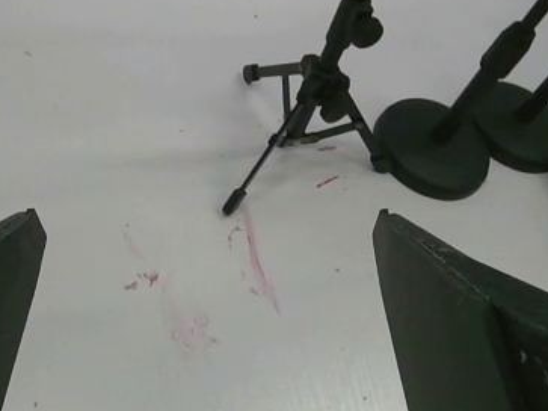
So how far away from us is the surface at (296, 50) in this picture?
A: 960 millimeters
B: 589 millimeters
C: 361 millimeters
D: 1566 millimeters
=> B: 589 millimeters
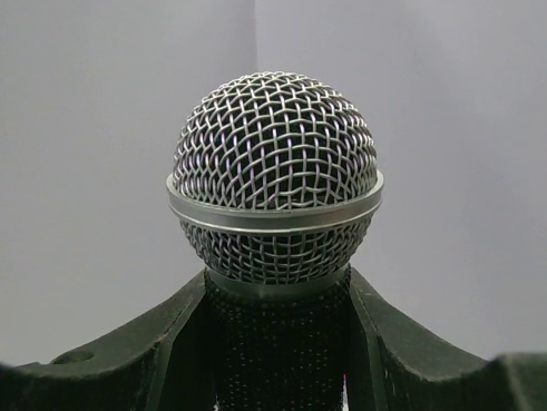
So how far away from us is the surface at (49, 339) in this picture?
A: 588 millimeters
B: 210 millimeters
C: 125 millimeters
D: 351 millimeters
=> A: 588 millimeters
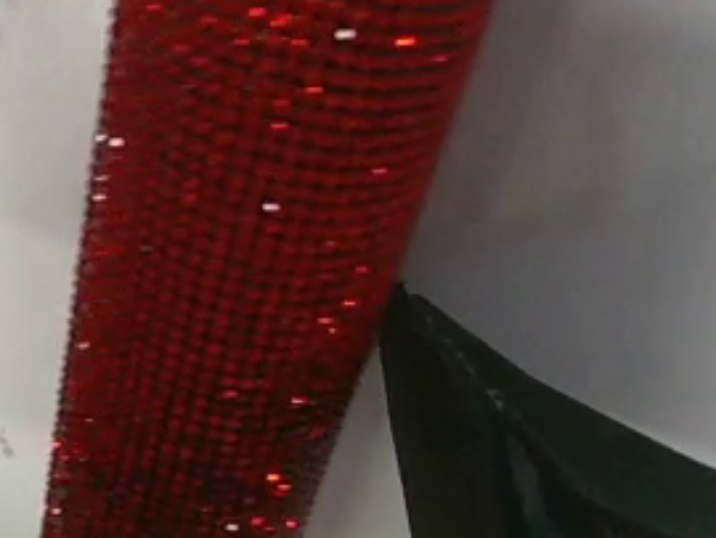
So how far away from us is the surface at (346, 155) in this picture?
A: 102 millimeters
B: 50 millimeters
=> A: 102 millimeters
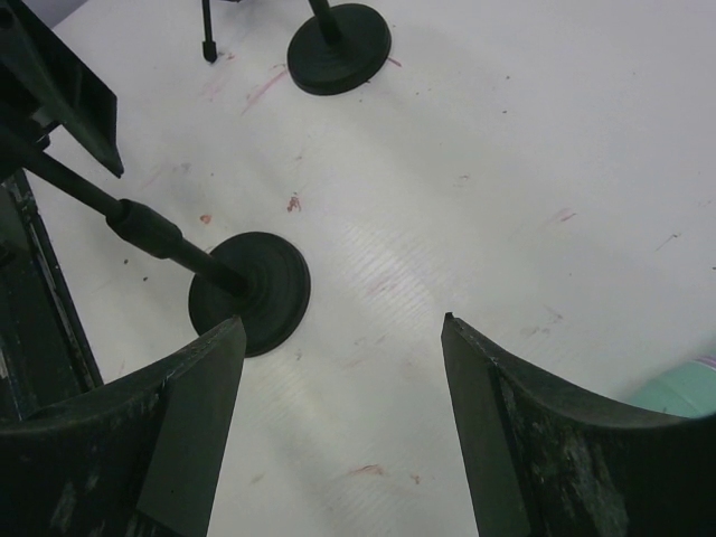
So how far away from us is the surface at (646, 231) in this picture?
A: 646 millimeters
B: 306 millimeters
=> B: 306 millimeters
